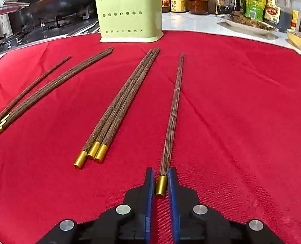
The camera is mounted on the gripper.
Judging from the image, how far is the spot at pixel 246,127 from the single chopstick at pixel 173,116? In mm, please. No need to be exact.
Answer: 75 mm
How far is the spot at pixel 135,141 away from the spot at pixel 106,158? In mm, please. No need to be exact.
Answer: 31 mm
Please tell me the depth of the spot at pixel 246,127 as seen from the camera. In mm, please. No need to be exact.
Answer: 167 mm
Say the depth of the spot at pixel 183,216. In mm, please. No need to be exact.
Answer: 69 mm
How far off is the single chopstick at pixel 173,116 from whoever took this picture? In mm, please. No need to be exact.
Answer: 180 mm
